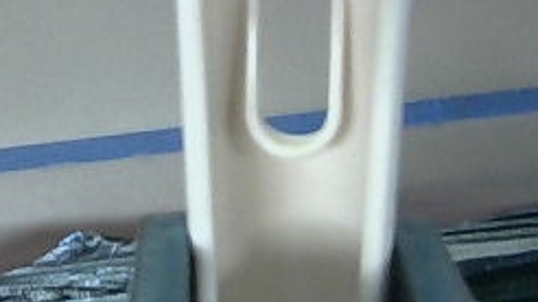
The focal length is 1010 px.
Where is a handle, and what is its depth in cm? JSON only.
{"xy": [291, 215], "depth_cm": 15.2}
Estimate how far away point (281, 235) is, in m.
0.153
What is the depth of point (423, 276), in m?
0.132
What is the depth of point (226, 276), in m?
0.151
